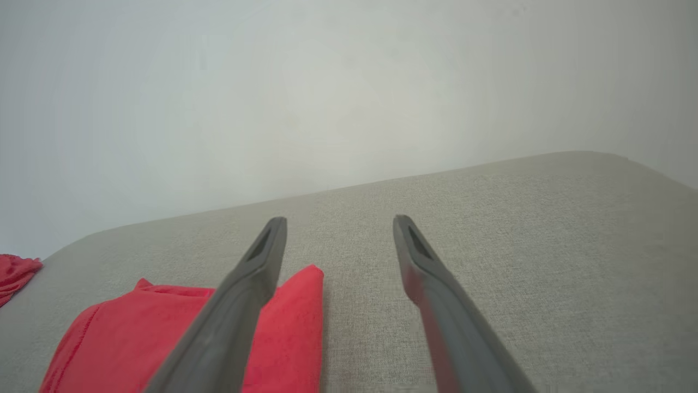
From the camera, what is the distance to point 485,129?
20.49 inches

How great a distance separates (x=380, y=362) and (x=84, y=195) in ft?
2.964

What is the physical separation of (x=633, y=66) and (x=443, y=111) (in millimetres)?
332

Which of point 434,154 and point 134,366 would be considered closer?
point 134,366

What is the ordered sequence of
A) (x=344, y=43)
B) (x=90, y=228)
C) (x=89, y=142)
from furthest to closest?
1. (x=90, y=228)
2. (x=89, y=142)
3. (x=344, y=43)

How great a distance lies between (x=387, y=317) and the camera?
20.8cm

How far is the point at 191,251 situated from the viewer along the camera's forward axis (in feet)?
1.179

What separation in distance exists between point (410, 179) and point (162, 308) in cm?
35.5

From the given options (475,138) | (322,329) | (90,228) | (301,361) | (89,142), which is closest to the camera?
(301,361)

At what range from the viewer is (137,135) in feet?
1.959

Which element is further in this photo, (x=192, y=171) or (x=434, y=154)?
(x=192, y=171)

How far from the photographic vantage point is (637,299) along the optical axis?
176 mm

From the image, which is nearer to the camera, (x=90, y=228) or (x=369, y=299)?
(x=369, y=299)

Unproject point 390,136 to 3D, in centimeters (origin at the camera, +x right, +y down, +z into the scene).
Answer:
(8.3, -16.3, 54.6)

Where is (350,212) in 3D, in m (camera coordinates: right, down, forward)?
(0.002, -0.005, 0.357)

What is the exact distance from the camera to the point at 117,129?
596 mm

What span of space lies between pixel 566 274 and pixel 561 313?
40 mm

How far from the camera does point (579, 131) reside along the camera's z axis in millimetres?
502

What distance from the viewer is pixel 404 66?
1.588 feet

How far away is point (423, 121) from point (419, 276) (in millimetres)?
504

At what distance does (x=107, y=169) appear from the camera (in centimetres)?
64.7

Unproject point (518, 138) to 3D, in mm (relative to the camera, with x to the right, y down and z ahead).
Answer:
(332, -153, 521)

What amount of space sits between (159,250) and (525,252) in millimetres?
454
